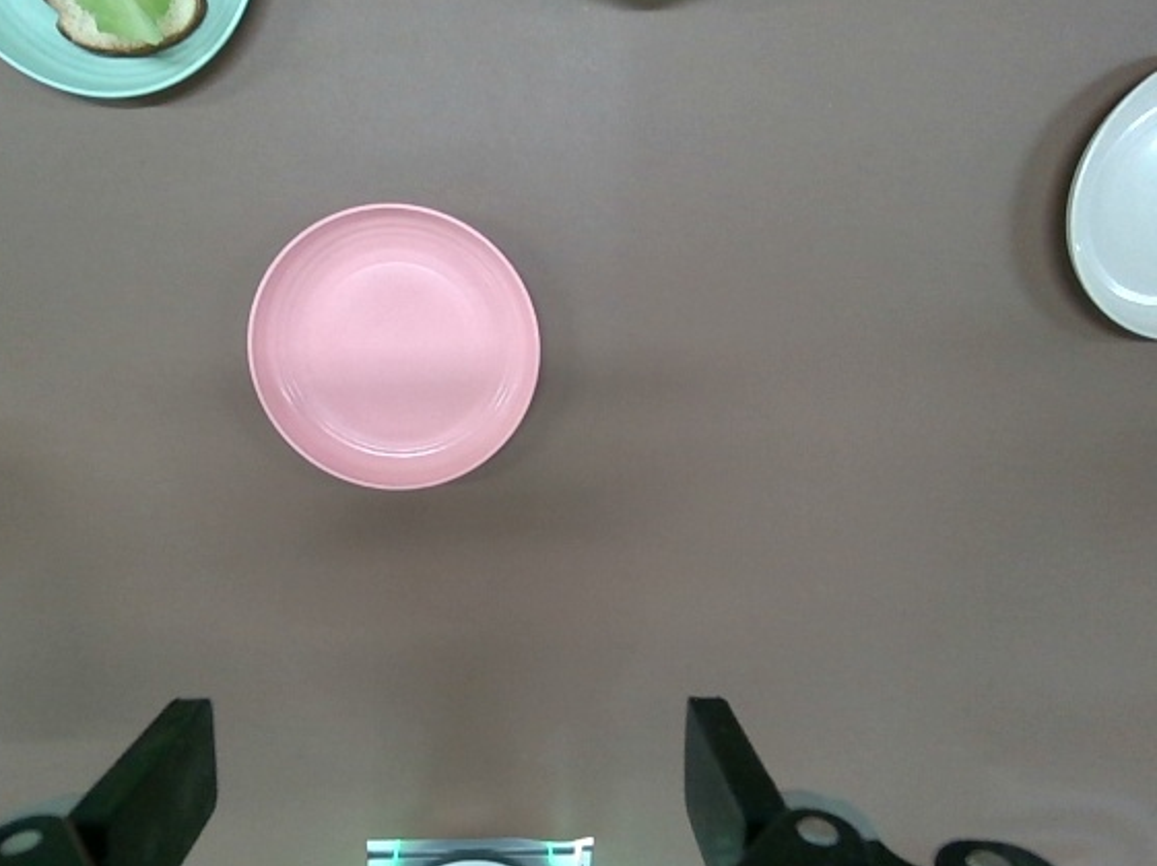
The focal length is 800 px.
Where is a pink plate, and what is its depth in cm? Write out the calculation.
Location: (392, 345)
Opposite edges: (248, 347), (541, 347)
Size in the image = 541 - 248 = 293 px
True size ~ 19.9 cm
Distance = focal length * true size / size in the image = 800 * 19.9 / 293 = 54.3 cm
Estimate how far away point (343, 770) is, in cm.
65.9
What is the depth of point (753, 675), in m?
0.648
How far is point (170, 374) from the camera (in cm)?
56.8
